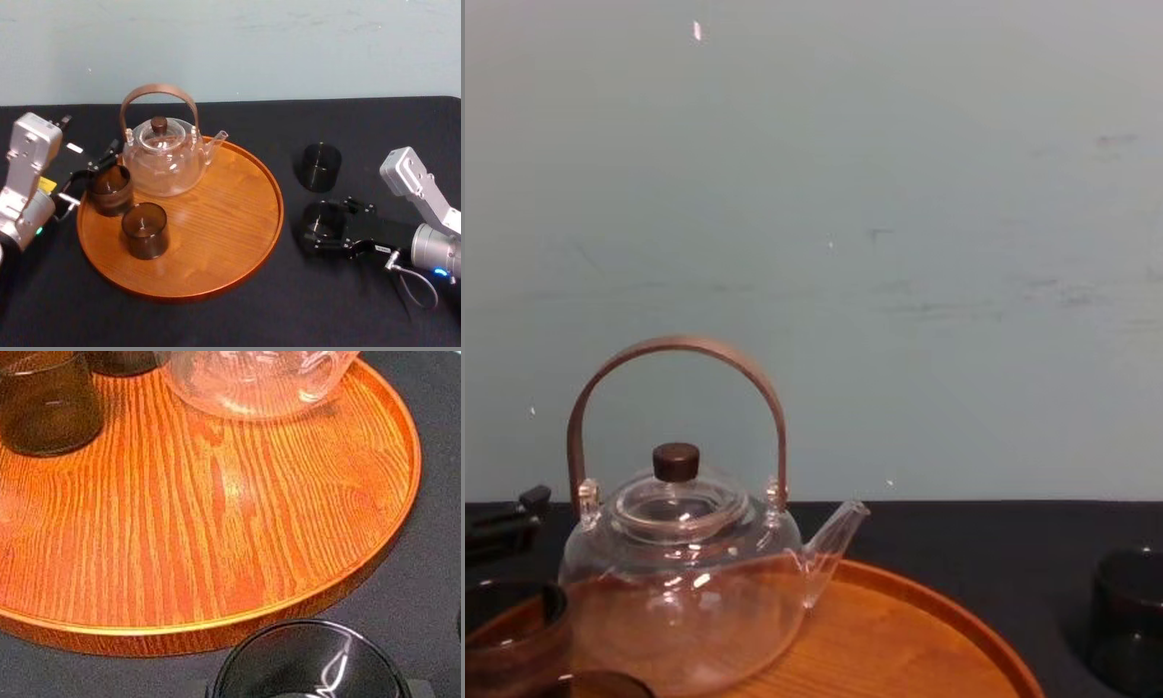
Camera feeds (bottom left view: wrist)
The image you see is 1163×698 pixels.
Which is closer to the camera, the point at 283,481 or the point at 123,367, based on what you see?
the point at 283,481

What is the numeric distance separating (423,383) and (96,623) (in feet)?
1.042

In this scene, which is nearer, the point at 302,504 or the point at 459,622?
the point at 459,622

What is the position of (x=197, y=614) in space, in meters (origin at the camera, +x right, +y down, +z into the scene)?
(-0.015, 0.044, 0.248)

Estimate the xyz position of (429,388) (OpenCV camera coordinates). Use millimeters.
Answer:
(162, -111, 396)

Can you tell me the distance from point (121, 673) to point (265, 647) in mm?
79

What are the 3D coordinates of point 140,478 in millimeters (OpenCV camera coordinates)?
(-55, -29, 322)

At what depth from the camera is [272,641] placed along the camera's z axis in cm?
18.5

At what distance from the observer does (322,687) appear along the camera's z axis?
196 mm

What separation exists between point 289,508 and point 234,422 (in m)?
0.095

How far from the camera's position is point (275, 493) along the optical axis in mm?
308

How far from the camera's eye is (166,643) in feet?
0.740

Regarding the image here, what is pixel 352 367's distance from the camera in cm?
40.0

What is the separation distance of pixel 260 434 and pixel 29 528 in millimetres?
159

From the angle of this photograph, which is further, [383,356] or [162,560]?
[383,356]

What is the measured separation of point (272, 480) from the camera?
0.317 metres

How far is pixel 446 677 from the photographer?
0.722 ft

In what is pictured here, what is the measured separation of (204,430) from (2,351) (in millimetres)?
135

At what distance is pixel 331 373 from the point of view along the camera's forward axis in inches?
12.57

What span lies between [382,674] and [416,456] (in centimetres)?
17.7

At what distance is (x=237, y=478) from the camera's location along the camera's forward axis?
0.320 meters

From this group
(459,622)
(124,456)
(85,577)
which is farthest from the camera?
(124,456)

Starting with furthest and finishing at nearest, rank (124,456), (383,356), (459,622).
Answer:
1. (383,356)
2. (124,456)
3. (459,622)
